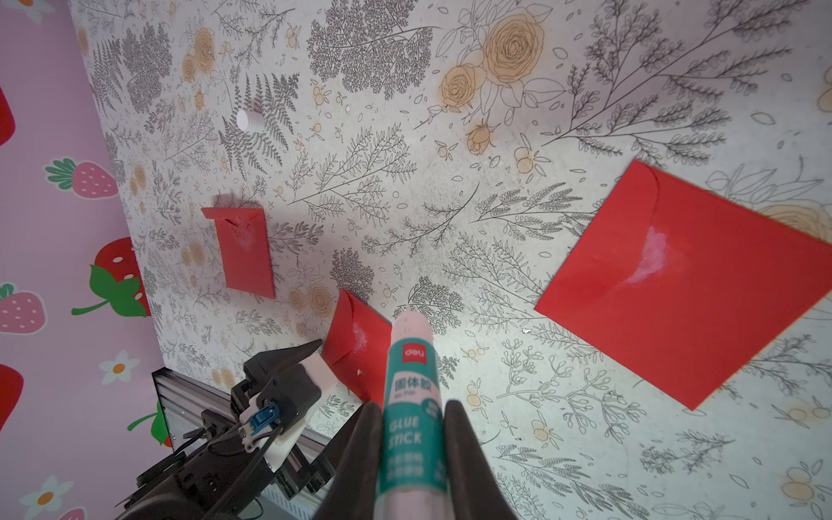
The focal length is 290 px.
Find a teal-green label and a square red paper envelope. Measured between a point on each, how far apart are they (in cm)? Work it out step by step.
Teal-green label: at (414, 443), depth ≈ 7.5 cm
Square red paper envelope: at (686, 278), depth ≈ 17.7 cm
Gap in the image plane ≈ 17.0 cm
Depth gap = 17.7 - 7.5 = 10.2 cm
Distance = √(gap in the image plane² + depth gap²) = √(17.0² + 10.2²) = 19.8 cm
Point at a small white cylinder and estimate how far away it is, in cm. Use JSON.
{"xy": [249, 120], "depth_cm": 31.9}
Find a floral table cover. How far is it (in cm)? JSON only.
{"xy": [460, 123], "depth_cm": 22.6}
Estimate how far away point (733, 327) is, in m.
0.172
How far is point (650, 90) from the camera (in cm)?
16.9
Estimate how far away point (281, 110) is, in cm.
31.5
